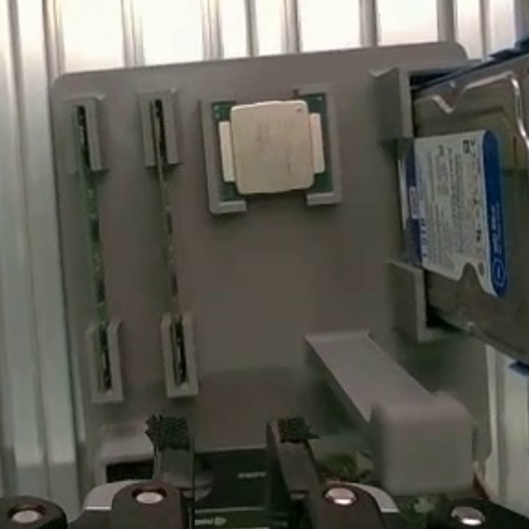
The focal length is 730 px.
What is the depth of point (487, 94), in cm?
24.8
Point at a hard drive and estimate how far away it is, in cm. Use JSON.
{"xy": [509, 162], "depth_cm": 23.6}
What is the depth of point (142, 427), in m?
0.36
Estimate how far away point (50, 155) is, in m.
0.37
